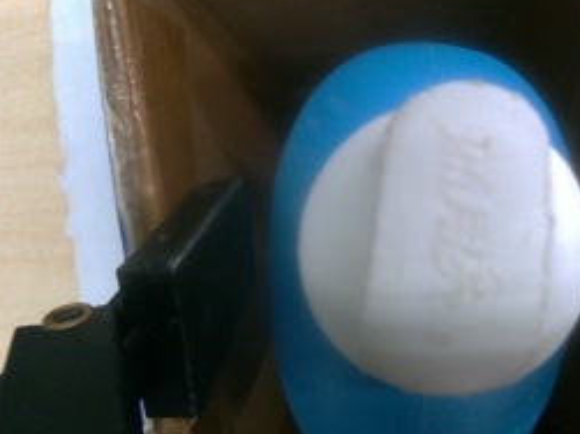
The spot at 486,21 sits six inches from the camera.
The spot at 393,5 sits five inches from the camera.
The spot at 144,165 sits four inches from the camera.
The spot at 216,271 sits three inches from the camera.
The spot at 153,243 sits three inches from the camera.
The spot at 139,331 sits three inches from the camera.
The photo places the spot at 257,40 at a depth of six inches.
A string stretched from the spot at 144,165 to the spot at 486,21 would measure five inches.
